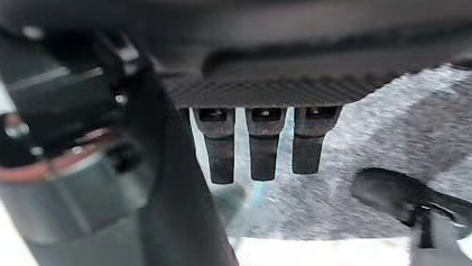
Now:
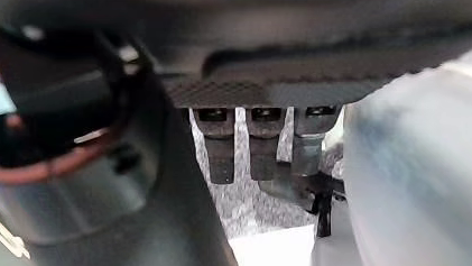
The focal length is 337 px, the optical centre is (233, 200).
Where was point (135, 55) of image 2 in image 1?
on the gripper
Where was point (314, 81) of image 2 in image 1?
on the gripper
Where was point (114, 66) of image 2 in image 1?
on the gripper
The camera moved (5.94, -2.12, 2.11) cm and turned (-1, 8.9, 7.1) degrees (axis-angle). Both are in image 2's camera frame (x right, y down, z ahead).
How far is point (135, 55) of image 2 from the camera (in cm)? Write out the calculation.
Match in image 1: it moves with the camera, so can't triangulate
Estimated depth ≈ 6.0 cm
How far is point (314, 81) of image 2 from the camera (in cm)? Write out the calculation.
Match in image 1: it moves with the camera, so can't triangulate
Estimated depth ≈ 7.2 cm
